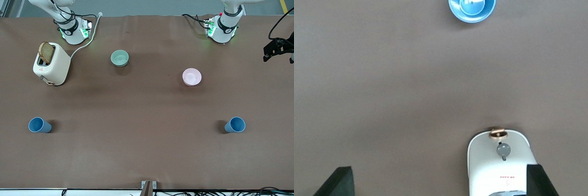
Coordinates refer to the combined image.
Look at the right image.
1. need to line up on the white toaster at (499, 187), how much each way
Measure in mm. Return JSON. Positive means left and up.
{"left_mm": -81, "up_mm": -185}
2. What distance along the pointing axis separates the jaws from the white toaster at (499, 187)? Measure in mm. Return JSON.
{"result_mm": 308}
